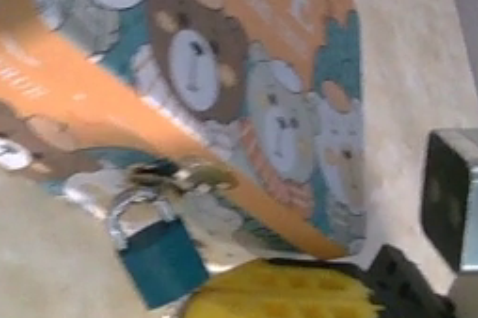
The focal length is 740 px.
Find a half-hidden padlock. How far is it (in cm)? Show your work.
Position in the image: (160, 258)
Endpoints: (126, 190), (180, 297)
Apparent size = √((180 - 126)² + (297 - 190)²) = 120 px
Physical size ≈ 3.9 cm
Depth = focal length · physical size / apparent size = 740 · 3.9 / 120 = 24.1 cm
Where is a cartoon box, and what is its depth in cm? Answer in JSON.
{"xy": [111, 8], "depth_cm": 19.7}
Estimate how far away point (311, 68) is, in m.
0.285
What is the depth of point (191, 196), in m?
0.242
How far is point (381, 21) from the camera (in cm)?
57.9
